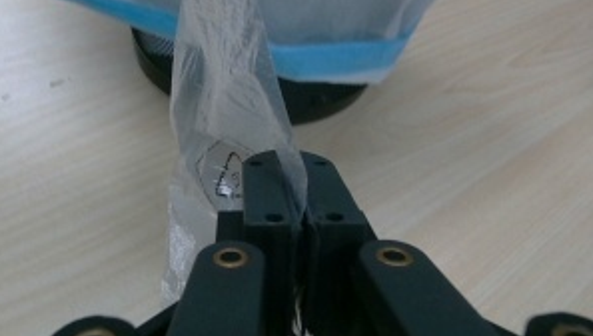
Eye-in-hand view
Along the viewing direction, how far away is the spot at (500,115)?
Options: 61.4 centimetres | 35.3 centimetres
35.3 centimetres
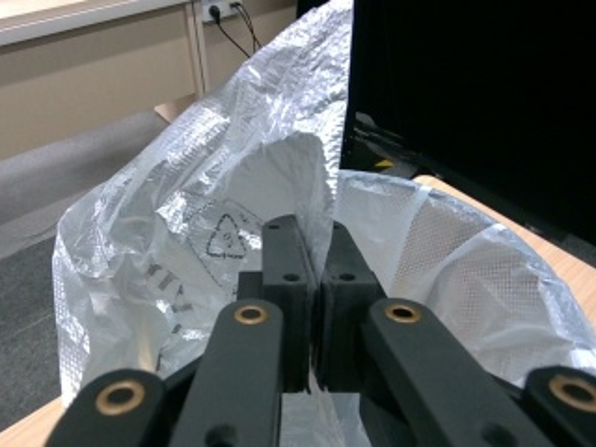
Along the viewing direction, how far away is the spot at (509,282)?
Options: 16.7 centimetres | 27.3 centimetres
27.3 centimetres
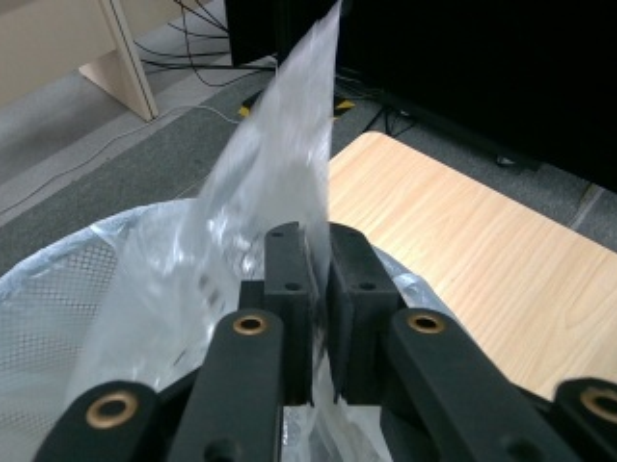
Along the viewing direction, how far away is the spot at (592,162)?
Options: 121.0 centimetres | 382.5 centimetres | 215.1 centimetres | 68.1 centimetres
121.0 centimetres
